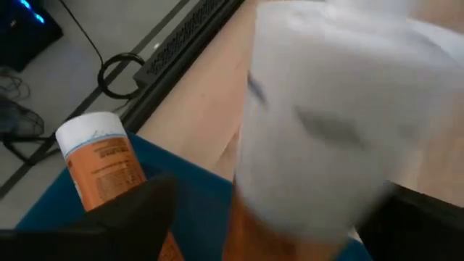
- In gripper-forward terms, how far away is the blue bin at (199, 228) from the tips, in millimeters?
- 88 millimeters
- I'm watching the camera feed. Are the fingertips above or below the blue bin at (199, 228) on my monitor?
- above
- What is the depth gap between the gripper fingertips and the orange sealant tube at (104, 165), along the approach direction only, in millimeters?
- 16 millimeters
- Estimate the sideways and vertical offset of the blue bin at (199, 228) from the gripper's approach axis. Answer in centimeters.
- left by 4.5 centimeters / down by 11.1 centimeters
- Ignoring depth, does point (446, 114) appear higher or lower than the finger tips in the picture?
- higher
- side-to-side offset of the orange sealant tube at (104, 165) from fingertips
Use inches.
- left by 3.2 inches
